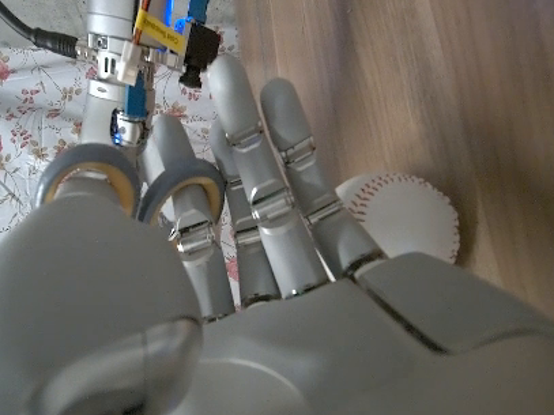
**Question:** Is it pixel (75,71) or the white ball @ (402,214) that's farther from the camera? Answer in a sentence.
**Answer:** Pixel (75,71) is farther.

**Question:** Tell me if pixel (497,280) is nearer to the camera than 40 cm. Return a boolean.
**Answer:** true

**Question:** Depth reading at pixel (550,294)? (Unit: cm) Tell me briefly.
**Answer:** Maybe 15 cm.

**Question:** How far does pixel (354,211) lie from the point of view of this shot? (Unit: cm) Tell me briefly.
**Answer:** Looks like 17 cm.

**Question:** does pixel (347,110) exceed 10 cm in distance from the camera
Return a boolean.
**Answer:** true

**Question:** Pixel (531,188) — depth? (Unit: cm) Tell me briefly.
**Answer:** Estimated at 16 cm.

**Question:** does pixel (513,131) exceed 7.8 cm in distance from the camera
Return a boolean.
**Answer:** true

